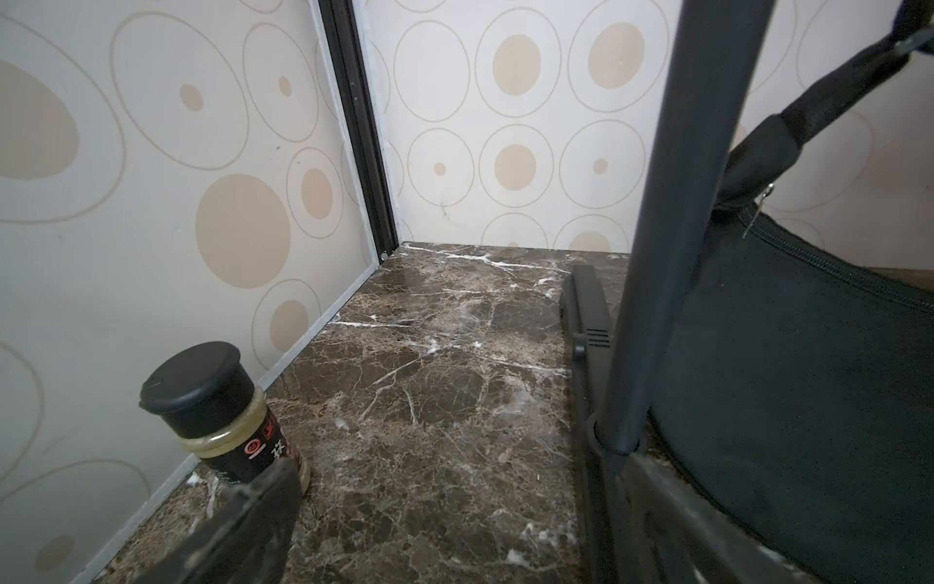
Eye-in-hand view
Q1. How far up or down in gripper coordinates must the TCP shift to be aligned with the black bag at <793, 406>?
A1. Go 0.045 m down.

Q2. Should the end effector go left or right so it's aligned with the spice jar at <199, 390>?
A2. Left, as far as I can tell.

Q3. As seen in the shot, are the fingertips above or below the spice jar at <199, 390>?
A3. The fingertips appear below the spice jar at <199, 390> in the shot.

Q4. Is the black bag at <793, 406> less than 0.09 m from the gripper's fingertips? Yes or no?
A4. No.

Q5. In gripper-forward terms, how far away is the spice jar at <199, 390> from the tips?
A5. 0.052 m forward.

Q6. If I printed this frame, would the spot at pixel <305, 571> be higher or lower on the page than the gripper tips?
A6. The spot at pixel <305, 571> is lower in the frame.

